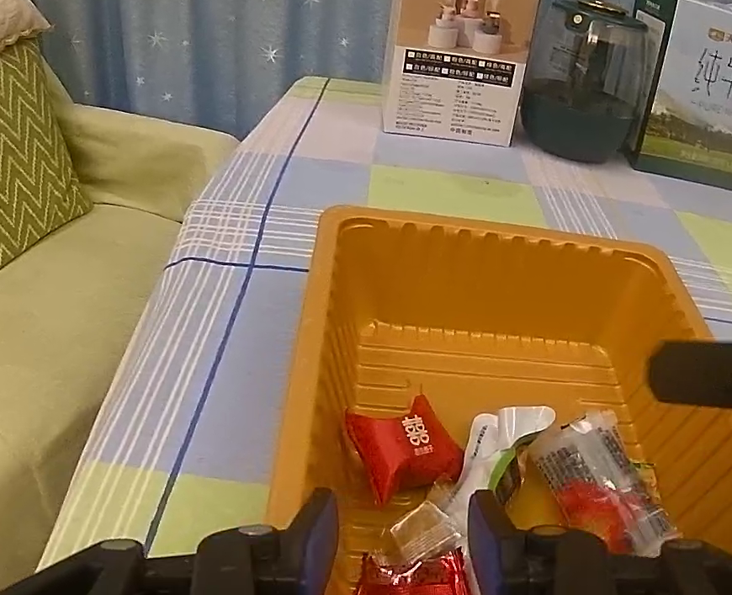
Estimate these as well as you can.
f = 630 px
Along the camera's viewing axis, point 160,220 is 1107mm out.
The photo places point 411,225 at a depth of 358mm.
Depth comparison of point 644,592 and point 27,184: the farther is point 27,184.
Between point 246,312 and point 718,167, the object deeper in the scene is point 718,167.
From the lens, point 114,171 is about 1116mm away.
The distance separating point 27,184 and point 160,220 is roughly 259mm.
